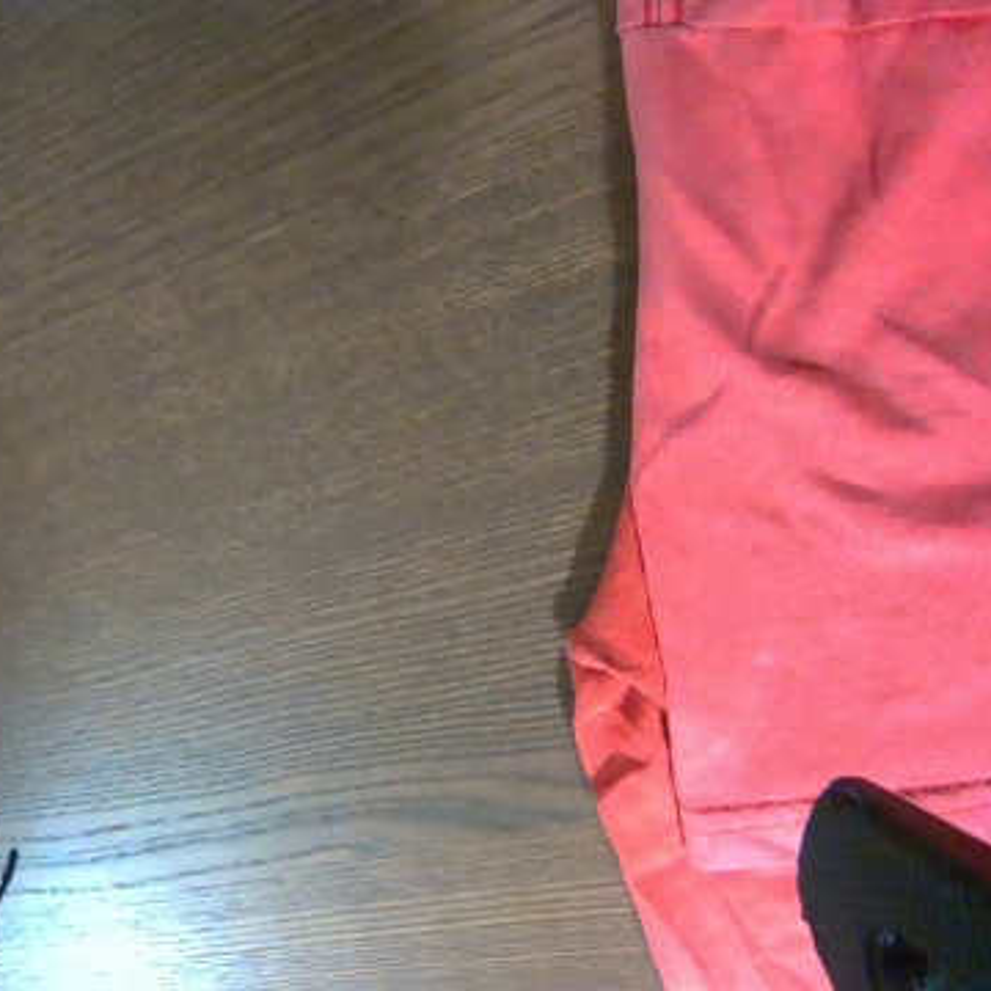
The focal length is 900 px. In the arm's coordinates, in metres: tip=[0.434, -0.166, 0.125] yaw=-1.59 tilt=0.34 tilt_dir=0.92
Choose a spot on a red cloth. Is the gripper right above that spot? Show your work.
Red cloth: at (940, 587)
Spot straight below the gripper: (540, 516)
Gap right in the picture ≈ 0.087 m
Gap up in the picture ≈ -0.007 m
Picture right, in the arm's axes = (cos(yaw), sin(yaw)) = (cos(-1.59), sin(-1.59)) = (-0.019, -1.000)
Picture up, in the arm's axes = (-sin(yaw), cos(yaw)) = (1.000, -0.019)
Move = gap right × picture right + gap up × picture up = 0.087 × (-0.019, -1.000) + (-0.007) × (1.000, -0.019) = (-0.009, -0.087) m
New position = tip + move = (0.434, -0.166) + (-0.009, -0.087) = (0.425, -0.253) m
Distance to move = √((-0.009)² + (-0.087)²) = 0.087 m
Lined up (within 0.02 m)? 0.087 ≥ 0.02, so no
